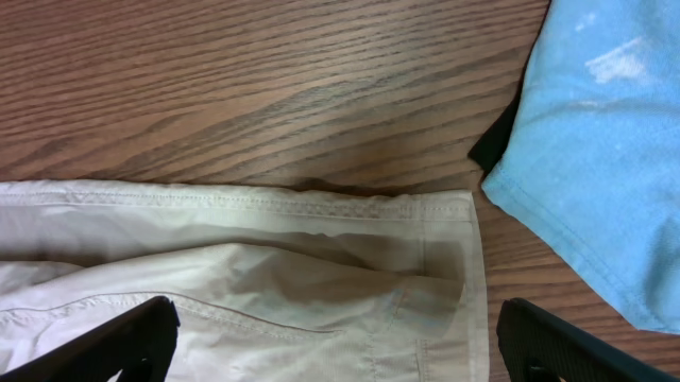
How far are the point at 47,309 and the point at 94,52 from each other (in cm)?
15.9

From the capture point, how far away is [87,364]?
63 mm

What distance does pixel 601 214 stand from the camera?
18.1 cm

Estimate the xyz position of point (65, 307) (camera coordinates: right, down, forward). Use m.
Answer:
(-0.168, 0.073, 0.211)

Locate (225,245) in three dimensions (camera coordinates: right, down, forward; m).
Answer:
(-0.065, 0.033, 0.200)

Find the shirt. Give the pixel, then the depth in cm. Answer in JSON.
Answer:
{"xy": [595, 139], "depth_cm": 16.8}

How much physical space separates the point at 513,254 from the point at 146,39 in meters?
0.241

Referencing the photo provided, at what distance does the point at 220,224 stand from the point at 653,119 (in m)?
0.234

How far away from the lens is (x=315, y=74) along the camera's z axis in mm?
187

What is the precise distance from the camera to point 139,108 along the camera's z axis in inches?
7.83

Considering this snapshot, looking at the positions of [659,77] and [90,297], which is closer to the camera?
[659,77]

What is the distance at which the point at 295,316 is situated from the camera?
19.4cm

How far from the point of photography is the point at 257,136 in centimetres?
19.6

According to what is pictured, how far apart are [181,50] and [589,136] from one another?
0.714 ft

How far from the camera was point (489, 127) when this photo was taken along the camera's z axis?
18.5cm

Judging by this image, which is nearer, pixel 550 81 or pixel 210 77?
pixel 550 81

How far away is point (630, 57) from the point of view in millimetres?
159
